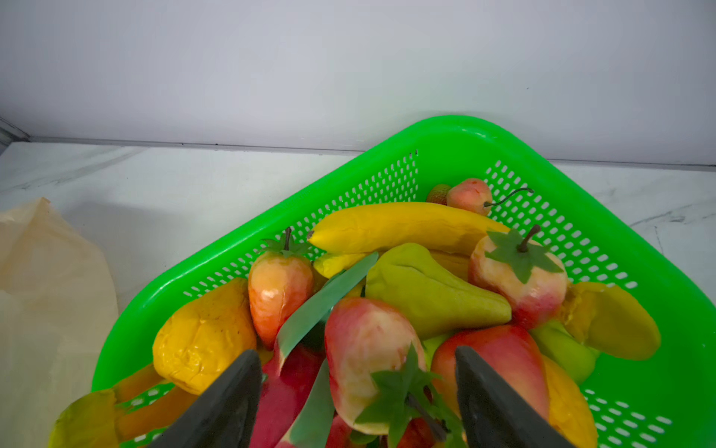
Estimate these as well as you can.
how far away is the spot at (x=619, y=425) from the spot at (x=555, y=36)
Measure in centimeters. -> roughly 27.9 centimeters
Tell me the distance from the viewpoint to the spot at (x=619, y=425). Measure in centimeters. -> roughly 15.9 centimeters
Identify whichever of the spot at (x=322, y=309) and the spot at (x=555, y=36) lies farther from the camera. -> the spot at (x=555, y=36)
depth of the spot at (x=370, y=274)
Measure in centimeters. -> roughly 17.7 centimeters
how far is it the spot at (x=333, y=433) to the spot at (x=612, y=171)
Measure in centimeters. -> roughly 39.4 centimeters
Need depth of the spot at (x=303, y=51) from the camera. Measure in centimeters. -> roughly 26.7 centimeters
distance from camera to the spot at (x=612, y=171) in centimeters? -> roughly 30.0 centimeters
